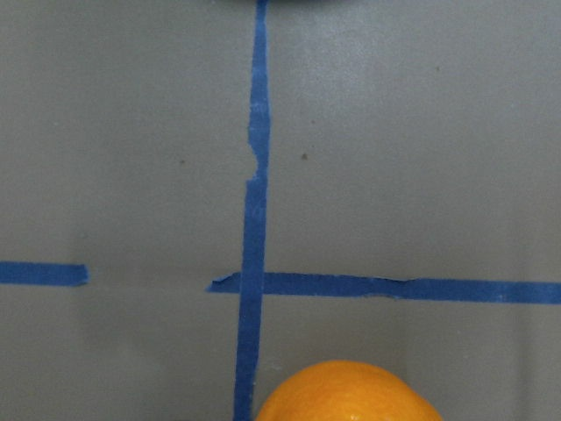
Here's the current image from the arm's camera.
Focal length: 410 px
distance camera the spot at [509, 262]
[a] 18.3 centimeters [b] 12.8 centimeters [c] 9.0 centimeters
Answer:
a
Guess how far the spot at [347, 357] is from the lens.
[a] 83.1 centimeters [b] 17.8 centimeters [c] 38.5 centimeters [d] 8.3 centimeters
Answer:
b
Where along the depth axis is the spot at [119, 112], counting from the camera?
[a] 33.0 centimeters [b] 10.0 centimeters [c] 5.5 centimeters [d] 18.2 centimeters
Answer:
d
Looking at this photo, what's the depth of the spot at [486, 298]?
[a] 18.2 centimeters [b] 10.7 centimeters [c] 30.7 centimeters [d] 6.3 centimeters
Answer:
a
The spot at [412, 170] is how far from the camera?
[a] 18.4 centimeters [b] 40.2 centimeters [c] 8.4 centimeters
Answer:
a
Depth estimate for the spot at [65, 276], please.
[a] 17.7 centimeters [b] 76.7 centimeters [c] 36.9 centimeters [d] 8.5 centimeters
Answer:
a
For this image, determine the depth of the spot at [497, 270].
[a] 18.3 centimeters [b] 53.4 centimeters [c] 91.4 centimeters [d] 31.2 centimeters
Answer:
a
